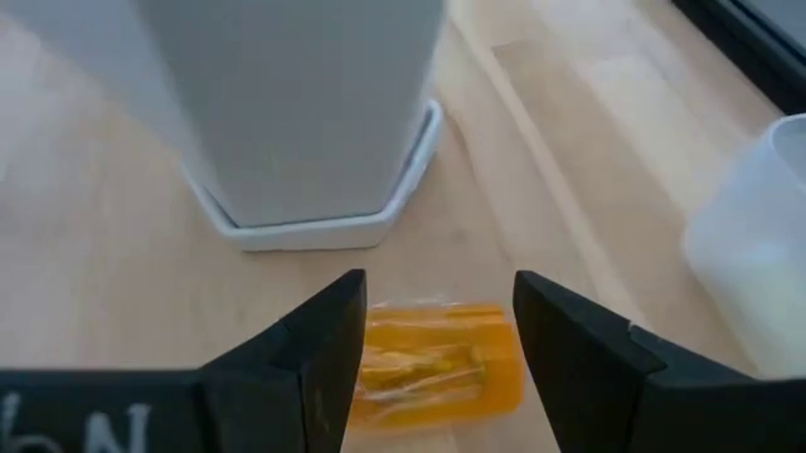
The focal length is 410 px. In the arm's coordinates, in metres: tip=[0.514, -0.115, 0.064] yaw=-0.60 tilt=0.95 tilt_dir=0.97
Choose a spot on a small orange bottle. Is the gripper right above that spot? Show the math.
Small orange bottle: at (440, 359)
Spot straight below the gripper: (435, 327)
Offset right in the image ≈ 0.002 m
Offset up in the image ≈ -0.010 m
Image right, in the arm's axes = (cos(yaw), sin(yaw)) = (cos(-0.60), sin(-0.60)) = (0.825, -0.565)
Image up, in the arm's axes = (-sin(yaw), cos(yaw)) = (0.565, 0.825)
Move = offset right · image right + offset up · image up = 0.002 · (0.825, -0.565) + (-0.010) · (0.565, 0.825) = (-0.004, -0.009) m
Target = tip + move = (0.514, -0.115) + (-0.004, -0.009) = (0.510, -0.124) m
Distance to move = √((-0.004)² + (-0.009)²) = 0.010 m
Lined up (within 0.02 m)? 0.010 < 0.02, so yes
